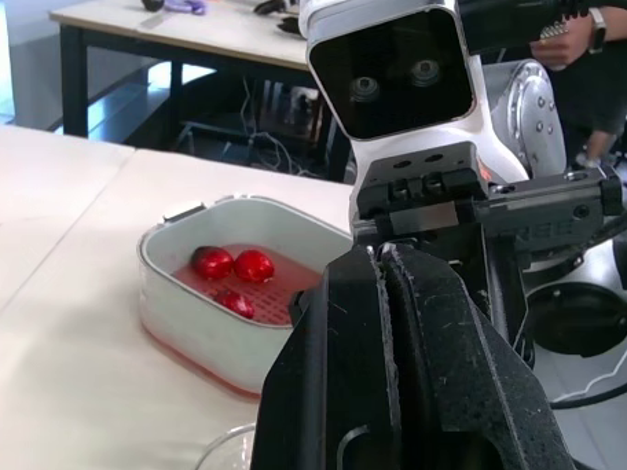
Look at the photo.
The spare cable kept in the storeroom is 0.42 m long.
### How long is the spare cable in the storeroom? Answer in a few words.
0.42 m

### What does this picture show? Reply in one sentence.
A black gripper is in front of a white tub holding shiny red objects on a pale table, with a white and black robot arm and another table behind.

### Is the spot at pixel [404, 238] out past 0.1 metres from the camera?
yes

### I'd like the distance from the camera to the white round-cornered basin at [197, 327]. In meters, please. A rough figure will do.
0.35

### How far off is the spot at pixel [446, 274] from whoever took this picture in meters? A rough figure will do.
0.08

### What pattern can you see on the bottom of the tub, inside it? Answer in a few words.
Rows of small dots or holes

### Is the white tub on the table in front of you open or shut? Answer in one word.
Open

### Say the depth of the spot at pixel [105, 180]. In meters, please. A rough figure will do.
0.61

